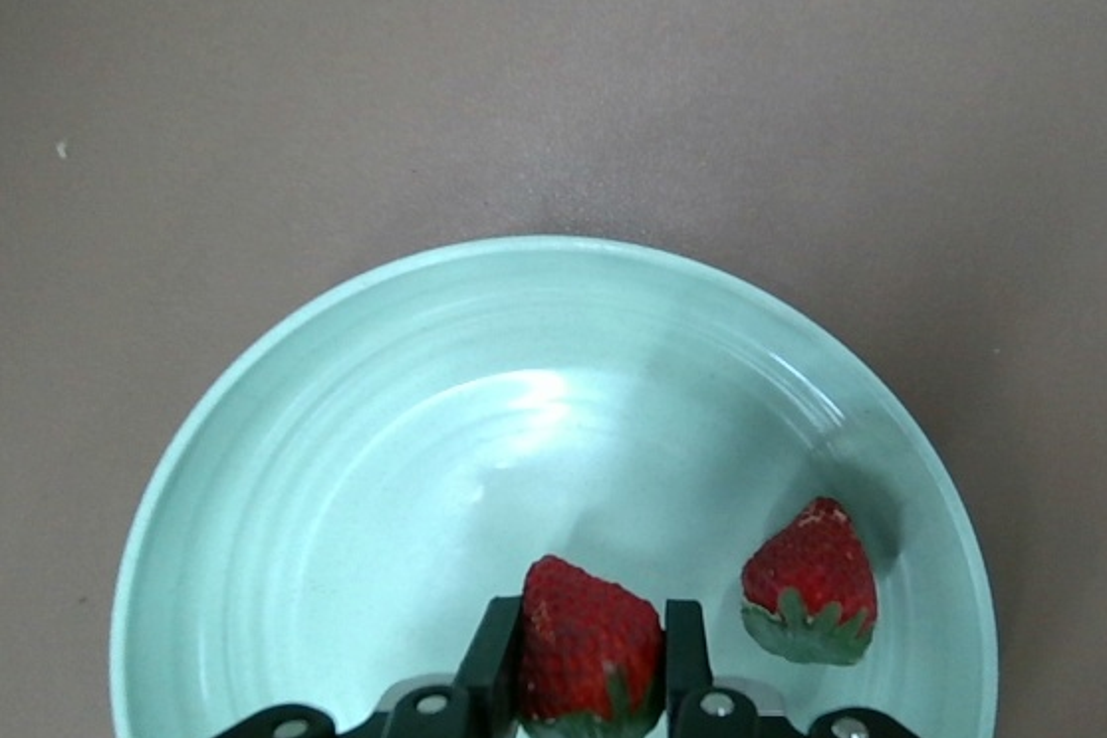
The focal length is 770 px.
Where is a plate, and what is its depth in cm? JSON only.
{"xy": [487, 405], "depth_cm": 18.8}
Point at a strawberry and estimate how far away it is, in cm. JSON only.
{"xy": [808, 608], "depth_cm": 16.3}
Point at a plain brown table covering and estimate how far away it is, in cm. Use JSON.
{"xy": [955, 108], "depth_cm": 18.8}
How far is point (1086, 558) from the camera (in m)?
0.192
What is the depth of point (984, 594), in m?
0.168
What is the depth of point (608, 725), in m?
0.131
